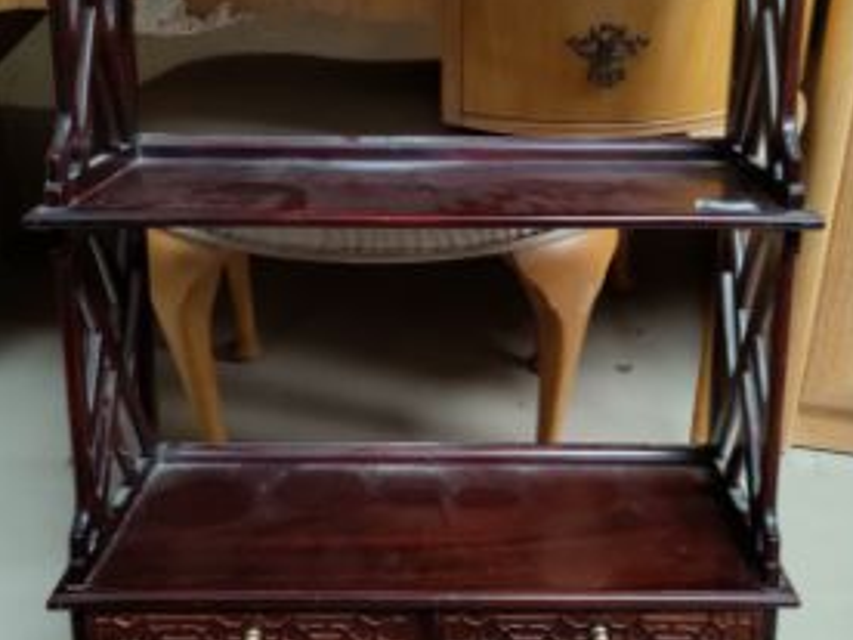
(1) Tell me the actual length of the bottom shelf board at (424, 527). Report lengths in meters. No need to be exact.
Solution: 0.56m
